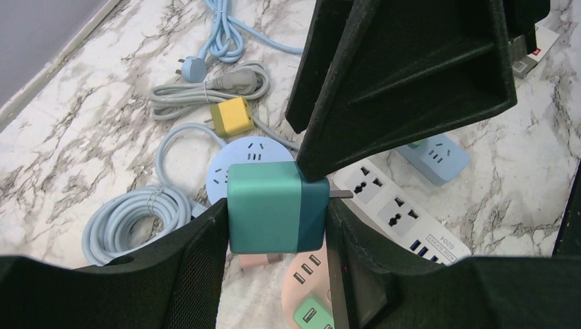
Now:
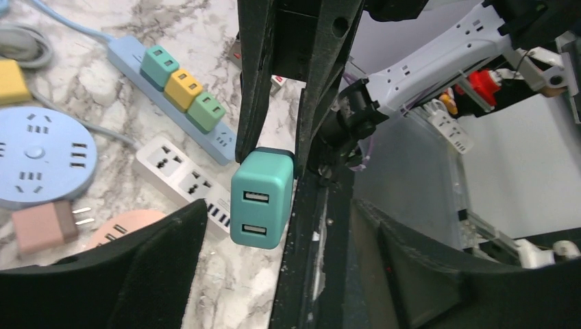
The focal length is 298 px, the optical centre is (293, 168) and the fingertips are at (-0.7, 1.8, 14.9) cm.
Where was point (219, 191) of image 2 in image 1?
[429, 224]
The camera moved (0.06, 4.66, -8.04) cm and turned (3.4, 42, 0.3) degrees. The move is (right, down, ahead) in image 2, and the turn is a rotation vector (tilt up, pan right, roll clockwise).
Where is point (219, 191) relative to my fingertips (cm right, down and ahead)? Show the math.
Same point in image 1: (429, 224)
Lens distortion: small
Corrected for the turn = (429, 224) rotated by (-3.4, -42, -0.3) degrees = (200, 240)
Disparity in y = 240 - 191 = 49 px
Pixels from centre = 240 - 168 = 72 px
Depth = (focal length · move down - pixels from centre · move ahead) / disparity = (298 · 4.66 - 72 · (-8.04)) / 49 = (1388.68 - (-578.88)) / 49 = 1967.56 / 49 = 40.2 cm
Right of the camera = (x - centre x) · depth / focal length = (219 - 293) · 40.2 / 298 = -10.0 cm
Down from the camera = (y - centre y) · depth / focal length = (191 - 168) · 40.2 / 298 = 3.1 cm
From the fingertips = (right, down, depth) - fingertips = (-10.0, 3.1, 40.2) - (-0.7, 1.8, 14.9) = (-9.3, 1.3, 25.3) cm
Between the fingers? no
